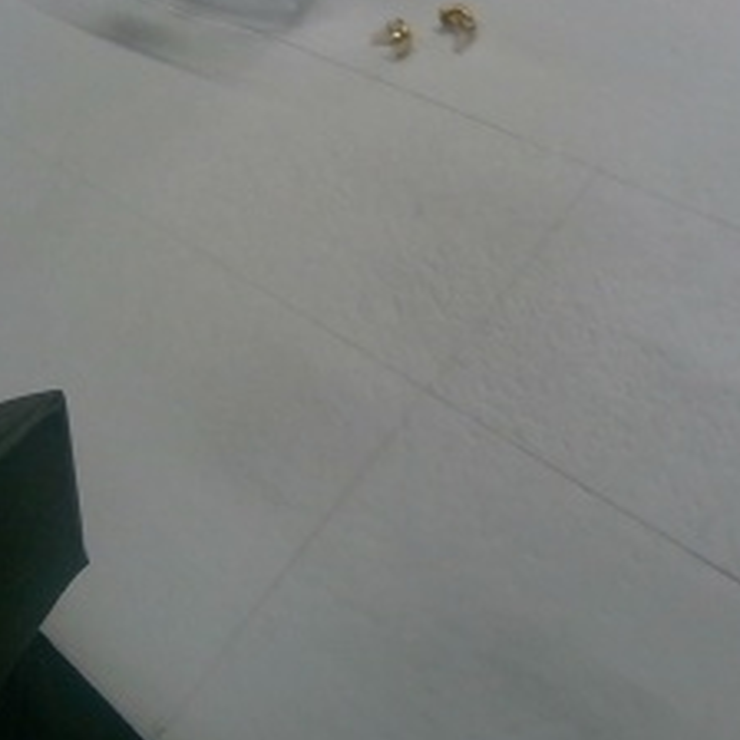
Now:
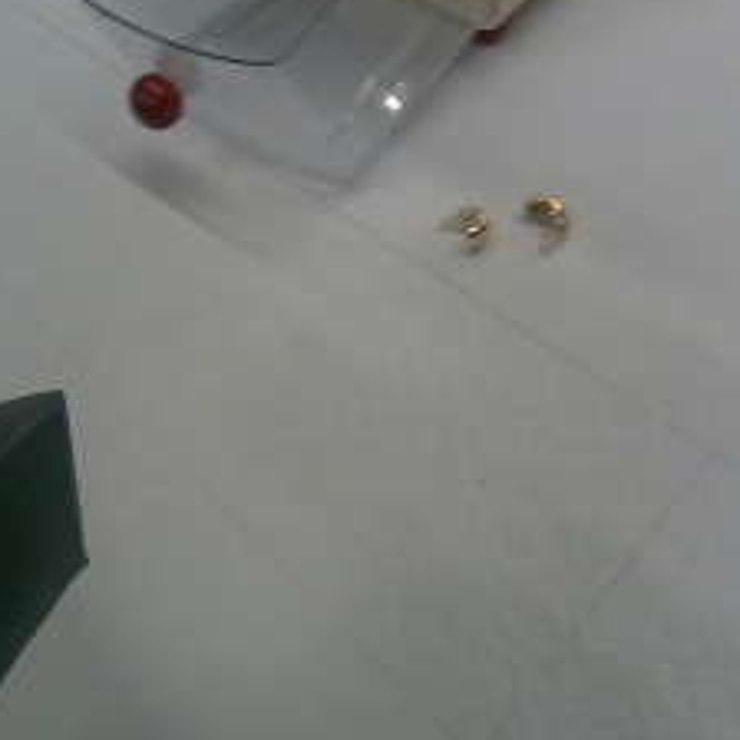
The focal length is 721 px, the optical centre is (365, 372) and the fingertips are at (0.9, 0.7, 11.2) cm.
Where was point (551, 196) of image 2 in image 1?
[460, 5]
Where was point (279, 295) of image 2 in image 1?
[240, 107]
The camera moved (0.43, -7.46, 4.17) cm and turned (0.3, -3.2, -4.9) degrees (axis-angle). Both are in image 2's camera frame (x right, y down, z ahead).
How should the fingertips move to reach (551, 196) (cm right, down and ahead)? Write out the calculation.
In image 1: (460, 5)
Lens distortion: small
Without the rotation = (460, 5) rotated by (-0.3, 3.2, 4.9) degrees = (532, 17)
Disparity in y = 17 - 196 = -179 px
Pixels from centre = 17 - 372 = -355 px
Depth = (focal length · move down - pixels from centre · move ahead) / disparity = (721 · (-7.46) - (-355) · 4.17) / (-179) = (-5378.66 - (-1480.35)) / (-179) = -3898.31 / (-179) = 21.8 cm
Right of the camera = (x - centre x) · depth / focal length = (551 - 365) · 21.8 / 721 = 5.6 cm
Down from the camera = (y - centre y) · depth / focal length = (196 - 372) · 21.8 / 721 = -5.3 cm
From the fingertips = (right, down, depth) - fingertips = (5.6, -5.3, 21.8) - (0.9, 0.7, 11.2) = (4.7, -6.0, 10.6) cm
If I closed now, would that point be between the fingertips? no
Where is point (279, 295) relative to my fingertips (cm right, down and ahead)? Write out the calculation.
In image 1: (240, 107)
Lens distortion: small
Without the rotation = (240, 107) rotated by (-0.3, 3.2, 4.9) degrees = (304, 105)
Disparity in y = 105 - 295 = -190 px
Pixels from centre = 105 - 372 = -267 px
Depth = (focal length · move down - pixels from centre · move ahead) / disparity = (721 · (-7.46) - (-267) · 4.17) / (-190) = (-5378.66 - (-1113.39)) / (-190) = -4265.27 / (-190) = 22.4 cm
Right of the camera = (x - centre x) · depth / focal length = (279 - 365) · 22.4 / 721 = -2.7 cm
Down from the camera = (y - centre y) · depth / focal length = (295 - 372) · 22.4 / 721 = -2.4 cm
From the fingertips = (right, down, depth) - fingertips = (-2.7, -2.4, 22.4) - (0.9, 0.7, 11.2) = (-3.6, -3.1, 11.2) cm
If I closed now, would that point be between the fingertips? no
